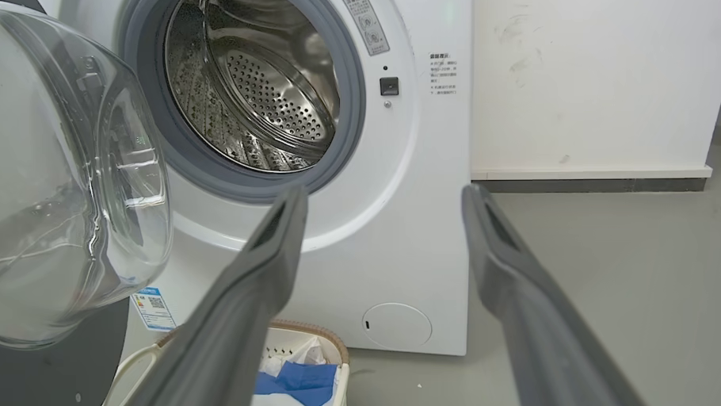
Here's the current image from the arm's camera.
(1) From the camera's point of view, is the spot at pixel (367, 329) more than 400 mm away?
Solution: yep
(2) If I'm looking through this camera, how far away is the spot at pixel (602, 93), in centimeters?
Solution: 94.0 cm
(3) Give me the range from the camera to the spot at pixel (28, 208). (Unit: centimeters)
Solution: 26.2 cm
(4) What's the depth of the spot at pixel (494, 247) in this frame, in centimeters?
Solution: 8.6 cm
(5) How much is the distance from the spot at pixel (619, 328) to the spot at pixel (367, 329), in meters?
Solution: 0.458 m
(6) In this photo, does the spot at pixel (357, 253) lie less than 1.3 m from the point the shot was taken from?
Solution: yep
